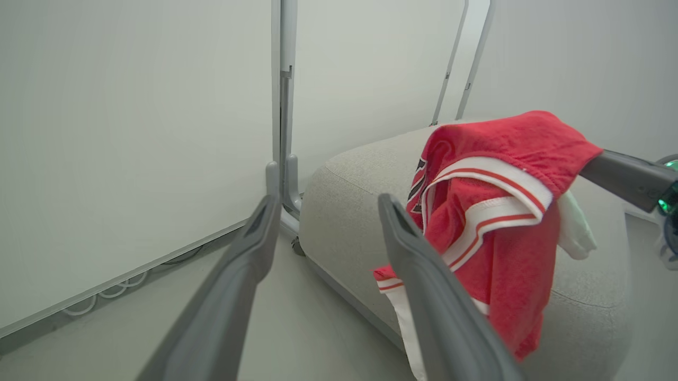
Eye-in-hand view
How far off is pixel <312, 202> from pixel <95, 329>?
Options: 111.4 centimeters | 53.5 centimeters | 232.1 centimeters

53.5 centimeters

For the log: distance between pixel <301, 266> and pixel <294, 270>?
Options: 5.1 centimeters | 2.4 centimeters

2.4 centimeters

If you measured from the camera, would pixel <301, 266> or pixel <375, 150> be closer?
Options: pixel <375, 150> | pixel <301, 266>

pixel <375, 150>

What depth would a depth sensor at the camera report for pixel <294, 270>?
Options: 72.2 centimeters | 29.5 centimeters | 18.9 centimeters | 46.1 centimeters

72.2 centimeters

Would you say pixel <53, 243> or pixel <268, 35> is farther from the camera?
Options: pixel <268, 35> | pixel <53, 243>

pixel <268, 35>

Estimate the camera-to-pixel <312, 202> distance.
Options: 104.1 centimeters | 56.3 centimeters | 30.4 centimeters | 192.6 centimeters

56.3 centimeters

